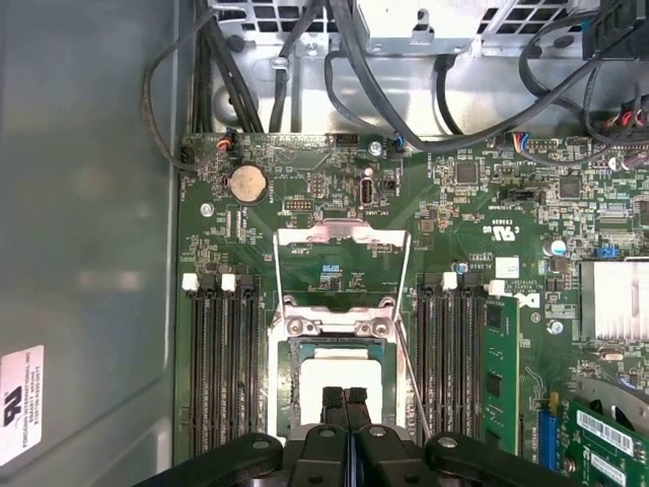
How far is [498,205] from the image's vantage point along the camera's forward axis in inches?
8.85

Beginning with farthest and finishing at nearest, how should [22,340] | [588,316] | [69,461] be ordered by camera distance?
[588,316]
[69,461]
[22,340]

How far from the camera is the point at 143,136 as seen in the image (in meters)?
0.188

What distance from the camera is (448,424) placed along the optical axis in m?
0.218

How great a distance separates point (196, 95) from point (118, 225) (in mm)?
111

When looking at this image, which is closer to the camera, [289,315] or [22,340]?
[22,340]

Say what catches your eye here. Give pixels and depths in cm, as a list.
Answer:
- cpu cover (345, 235): 22.0 cm
- green memory stick (498, 366): 20.0 cm
- grey case wall (90, 253): 14.8 cm

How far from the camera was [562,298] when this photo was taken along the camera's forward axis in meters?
0.222

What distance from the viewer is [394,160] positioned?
0.227 m

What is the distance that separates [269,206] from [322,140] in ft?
0.158

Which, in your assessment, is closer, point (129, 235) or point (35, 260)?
point (35, 260)

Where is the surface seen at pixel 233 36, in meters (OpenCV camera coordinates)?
(-0.053, -0.127, 0.239)

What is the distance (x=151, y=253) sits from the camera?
0.656 ft

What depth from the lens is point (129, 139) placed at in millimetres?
175

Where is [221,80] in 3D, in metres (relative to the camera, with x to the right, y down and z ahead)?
(-0.062, -0.102, 0.245)

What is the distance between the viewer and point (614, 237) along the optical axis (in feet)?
0.731

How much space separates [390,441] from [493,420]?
123 mm

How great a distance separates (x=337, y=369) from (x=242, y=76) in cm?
18.3
